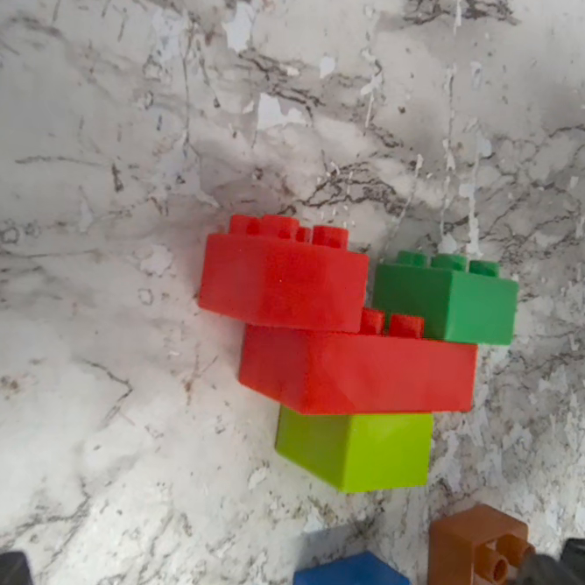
How long is the lime green brick located at (362, 454), as best you can tell?
Answer: 43 mm
Grasp planning: width of the lime green brick located at (362, 454)?
Answer: 19 mm
Checking: how far is the lime green brick located at (362, 454) from my camera right now?
Answer: 151 mm
